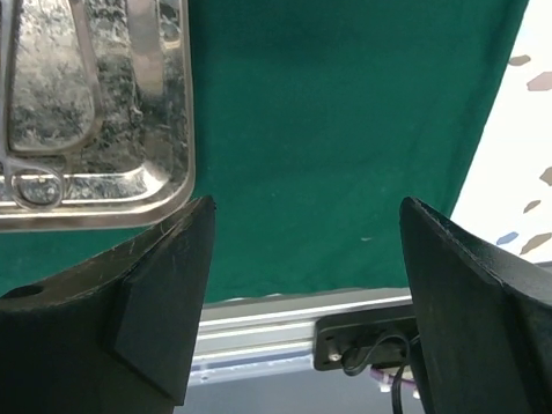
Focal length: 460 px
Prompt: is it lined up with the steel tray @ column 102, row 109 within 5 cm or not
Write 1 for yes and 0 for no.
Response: 0

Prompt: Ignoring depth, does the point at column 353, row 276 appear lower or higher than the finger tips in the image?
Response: Lower.

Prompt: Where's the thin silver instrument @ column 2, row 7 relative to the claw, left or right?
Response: Left.

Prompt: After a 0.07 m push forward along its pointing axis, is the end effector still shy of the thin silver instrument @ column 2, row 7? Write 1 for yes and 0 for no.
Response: 0

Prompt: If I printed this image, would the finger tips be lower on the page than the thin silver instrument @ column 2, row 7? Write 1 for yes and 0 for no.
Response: 1.

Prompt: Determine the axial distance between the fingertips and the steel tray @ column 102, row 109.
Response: 4.7 cm.

